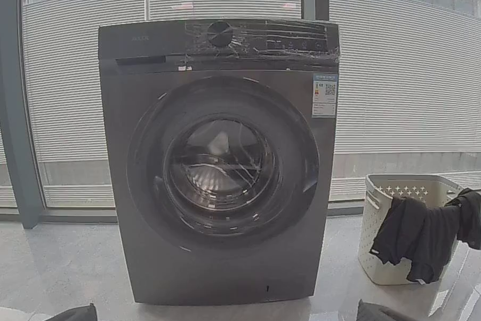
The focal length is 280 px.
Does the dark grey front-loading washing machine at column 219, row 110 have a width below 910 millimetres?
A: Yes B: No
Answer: A: Yes
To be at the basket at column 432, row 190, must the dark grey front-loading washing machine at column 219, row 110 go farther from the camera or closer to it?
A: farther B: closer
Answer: A: farther
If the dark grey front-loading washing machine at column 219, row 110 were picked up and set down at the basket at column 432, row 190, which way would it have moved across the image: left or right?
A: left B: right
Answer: B: right
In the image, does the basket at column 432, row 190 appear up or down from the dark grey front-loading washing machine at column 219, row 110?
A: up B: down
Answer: B: down
